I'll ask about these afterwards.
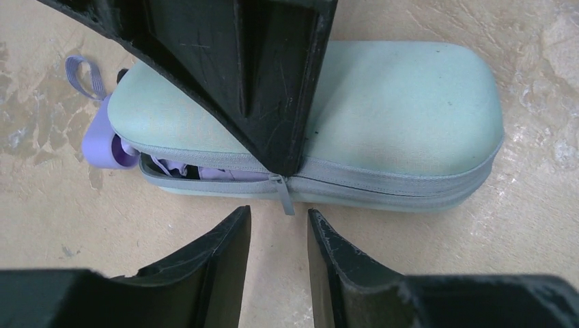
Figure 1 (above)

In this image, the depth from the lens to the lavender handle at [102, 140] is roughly 16.9 cm.
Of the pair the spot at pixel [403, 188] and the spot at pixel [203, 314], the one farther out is the spot at pixel [403, 188].
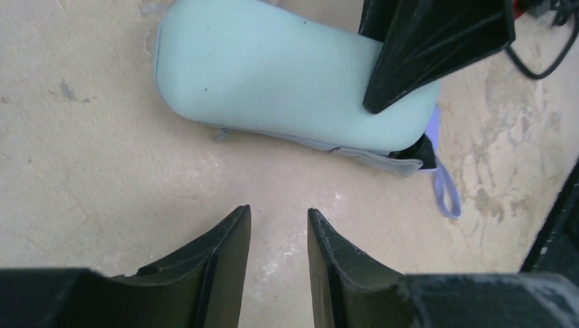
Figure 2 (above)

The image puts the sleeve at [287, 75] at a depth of 15.9 cm.
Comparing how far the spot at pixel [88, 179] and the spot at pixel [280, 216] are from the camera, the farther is the spot at pixel [280, 216].
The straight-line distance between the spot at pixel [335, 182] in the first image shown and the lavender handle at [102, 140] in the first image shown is 13.7 cm.
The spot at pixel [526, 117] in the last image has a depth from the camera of 35.2 cm.
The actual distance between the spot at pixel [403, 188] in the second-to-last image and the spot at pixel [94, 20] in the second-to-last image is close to 11.6 cm.
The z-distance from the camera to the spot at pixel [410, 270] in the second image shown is 25.4 cm.
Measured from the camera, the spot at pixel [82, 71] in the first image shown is 23.1 cm away.
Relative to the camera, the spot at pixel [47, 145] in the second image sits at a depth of 16.5 cm.
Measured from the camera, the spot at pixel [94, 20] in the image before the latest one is 8.1 cm away.
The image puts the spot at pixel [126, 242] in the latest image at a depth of 17.4 cm.
